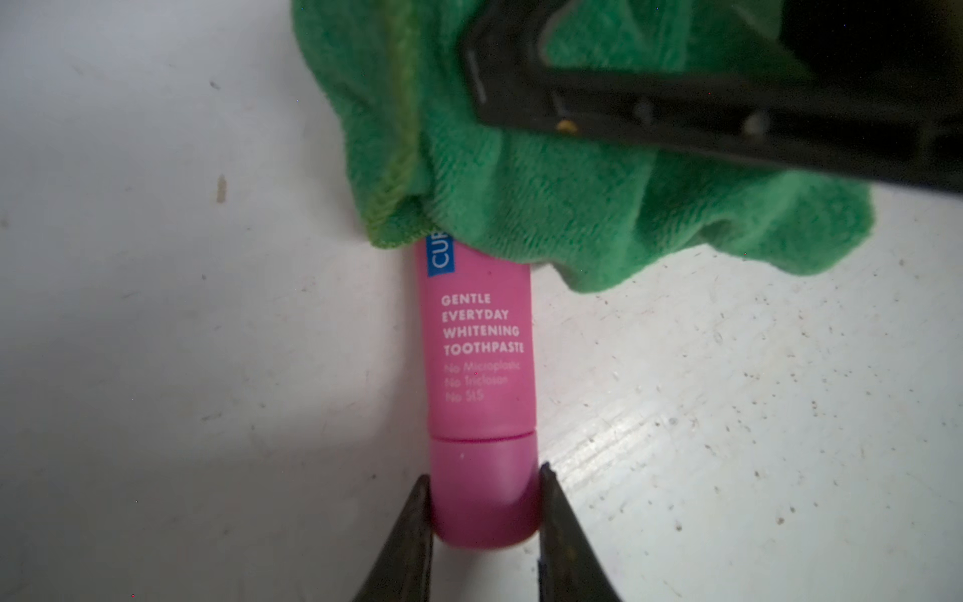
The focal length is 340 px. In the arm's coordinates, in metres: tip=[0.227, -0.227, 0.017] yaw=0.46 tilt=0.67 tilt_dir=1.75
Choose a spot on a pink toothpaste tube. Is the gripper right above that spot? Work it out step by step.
Pink toothpaste tube: at (476, 289)
Spot straight below the gripper: (480, 486)
Gap right in the picture: about -0.005 m
Gap up in the picture: about 0.049 m
Picture right, in the arm's axes = (cos(yaw), sin(yaw)) = (cos(0.46), sin(0.46)) = (0.896, 0.444)
Picture up, in the arm's axes = (-sin(yaw), cos(yaw)) = (-0.444, 0.896)
Move = gap right * picture right + gap up * picture up = -0.005 * (0.896, 0.444) + 0.049 * (-0.444, 0.896) = (-0.026, 0.042) m
New position = tip + move = (0.227, -0.227) + (-0.026, 0.042) = (0.201, -0.185) m
Distance to move = sqrt((-0.026)^2 + 0.042^2) = 0.049 m
Lined up (within 0.02 m)? 0.049 >= 0.02, so no
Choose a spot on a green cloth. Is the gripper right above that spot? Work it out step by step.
Green cloth: at (593, 207)
Spot straight below the gripper: (480, 486)
Gap right in the picture: about 0.012 m
Gap up in the picture: about 0.060 m
Picture right, in the arm's axes = (cos(yaw), sin(yaw)) = (cos(0.46), sin(0.46)) = (0.896, 0.444)
Picture up, in the arm's axes = (-sin(yaw), cos(yaw)) = (-0.444, 0.896)
Move = gap right * picture right + gap up * picture up = 0.012 * (0.896, 0.444) + 0.060 * (-0.444, 0.896) = (-0.016, 0.059) m
New position = tip + move = (0.227, -0.227) + (-0.016, 0.059) = (0.211, -0.168) m
Distance to move = sqrt((-0.016)^2 + 0.059^2) = 0.061 m
Lined up (within 0.02 m)? 0.061 >= 0.02, so no
